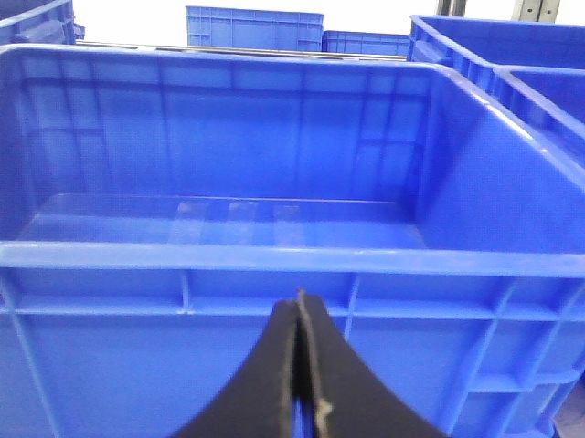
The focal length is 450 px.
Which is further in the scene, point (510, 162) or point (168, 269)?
point (510, 162)

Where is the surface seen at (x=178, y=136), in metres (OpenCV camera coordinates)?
(-0.117, -0.074, 0.449)

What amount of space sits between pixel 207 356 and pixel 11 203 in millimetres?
307

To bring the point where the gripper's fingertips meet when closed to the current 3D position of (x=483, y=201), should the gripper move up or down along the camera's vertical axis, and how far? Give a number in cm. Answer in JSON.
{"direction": "up", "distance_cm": 3.8}

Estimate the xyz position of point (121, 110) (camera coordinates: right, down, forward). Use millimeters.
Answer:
(-168, -95, 433)

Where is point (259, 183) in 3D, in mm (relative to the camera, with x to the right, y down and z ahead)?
(-40, -28, 481)

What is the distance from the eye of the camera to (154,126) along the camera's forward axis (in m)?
0.443

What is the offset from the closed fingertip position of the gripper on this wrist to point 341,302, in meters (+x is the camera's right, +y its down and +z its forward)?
(0.018, 0.006, 0.064)

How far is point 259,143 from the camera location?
0.457m

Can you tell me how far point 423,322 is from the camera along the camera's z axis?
0.190 meters

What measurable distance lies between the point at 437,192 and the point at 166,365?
0.979 feet

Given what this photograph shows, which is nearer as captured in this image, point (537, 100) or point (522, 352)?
point (522, 352)

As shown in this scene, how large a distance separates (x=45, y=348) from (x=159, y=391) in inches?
2.12

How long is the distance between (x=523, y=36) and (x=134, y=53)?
611 mm

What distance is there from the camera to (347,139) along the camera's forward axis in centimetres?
45.9

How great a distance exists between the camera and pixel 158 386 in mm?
208

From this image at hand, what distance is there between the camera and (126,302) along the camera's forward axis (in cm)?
17.6

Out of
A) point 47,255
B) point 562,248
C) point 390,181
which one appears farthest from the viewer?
point 390,181

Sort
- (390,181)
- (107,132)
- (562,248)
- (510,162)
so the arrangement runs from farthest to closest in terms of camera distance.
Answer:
1. (390,181)
2. (107,132)
3. (510,162)
4. (562,248)

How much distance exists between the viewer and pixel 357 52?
1.432 m

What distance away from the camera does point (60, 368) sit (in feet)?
0.643

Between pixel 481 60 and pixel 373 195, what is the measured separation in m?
0.179

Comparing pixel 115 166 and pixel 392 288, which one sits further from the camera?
pixel 115 166

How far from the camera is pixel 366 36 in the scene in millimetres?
1416

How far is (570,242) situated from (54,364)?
0.257m

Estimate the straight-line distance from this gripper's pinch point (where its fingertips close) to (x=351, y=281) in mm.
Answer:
61

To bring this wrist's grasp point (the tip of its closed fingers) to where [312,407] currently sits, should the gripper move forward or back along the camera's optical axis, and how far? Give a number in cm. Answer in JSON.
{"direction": "back", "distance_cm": 4.1}
